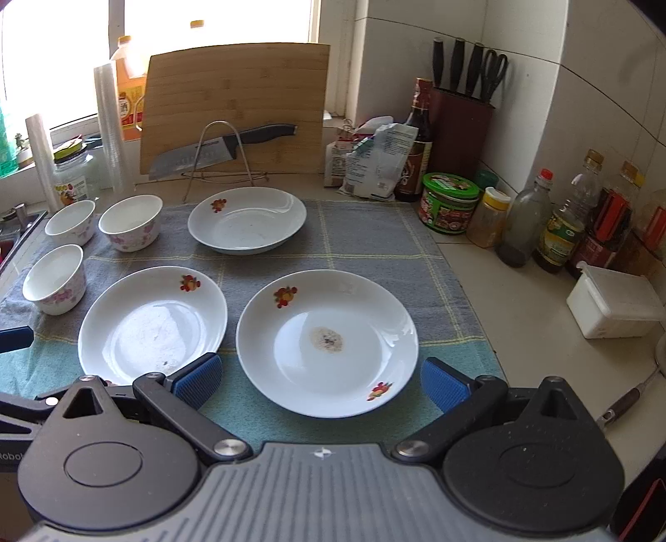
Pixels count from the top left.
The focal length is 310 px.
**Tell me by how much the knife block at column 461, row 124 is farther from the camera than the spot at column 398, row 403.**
About 19.2 cm

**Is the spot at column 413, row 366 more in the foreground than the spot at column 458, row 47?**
Yes

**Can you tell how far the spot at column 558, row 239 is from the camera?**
About 41.8 cm

